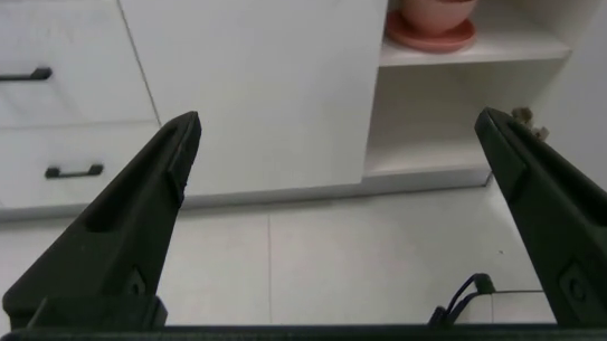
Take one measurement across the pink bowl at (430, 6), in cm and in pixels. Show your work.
Physical size ≈ 12.6 cm
Edge pixels: (401, 6), (474, 6)
Size in the image = 474 - 401 = 73 px
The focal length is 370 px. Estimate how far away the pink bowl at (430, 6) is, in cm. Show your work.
Distance from the camera = focal length · physical size / size in the image = 370 · 12.6 / 73 = 63.9 cm
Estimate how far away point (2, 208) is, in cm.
76.3
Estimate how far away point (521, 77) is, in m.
0.801
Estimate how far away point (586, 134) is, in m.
0.669
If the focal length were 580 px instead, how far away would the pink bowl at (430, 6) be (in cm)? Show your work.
Distance from the camera = focal length · physical size / size in the image = 580 · 12.6 / 73 = 100.1 cm
